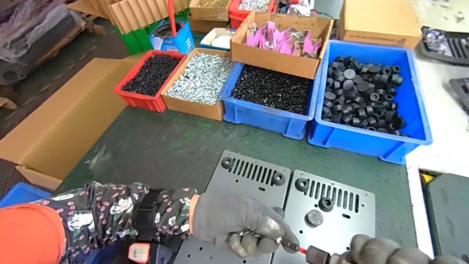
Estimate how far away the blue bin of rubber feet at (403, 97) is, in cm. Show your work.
Endpoints: (306, 139), (432, 139)
Actual span ≈ 29.9 cm
Span in the image = 432 - 306 = 126 px
Focal length ≈ 200 px
Depth = focal length · actual span / span in the image = 200 · 29.9 / 126 = 47.5 cm
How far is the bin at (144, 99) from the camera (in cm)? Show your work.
Endpoints: (160, 50), (137, 107)
Actual span ≈ 17.5 cm
Span in the image = √((160 - 137)² + (107 - 50)²) = 61 px
Depth = focal length · actual span / span in the image = 200 · 17.5 / 61 = 57.4 cm
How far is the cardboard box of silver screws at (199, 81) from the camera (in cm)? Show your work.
Endpoints: (204, 48), (190, 114)
Actual span ≈ 19.0 cm
Span in the image = √((204 - 190)² + (114 - 48)²) = 67 px
Depth = focal length · actual span / span in the image = 200 · 19.0 / 67 = 56.7 cm
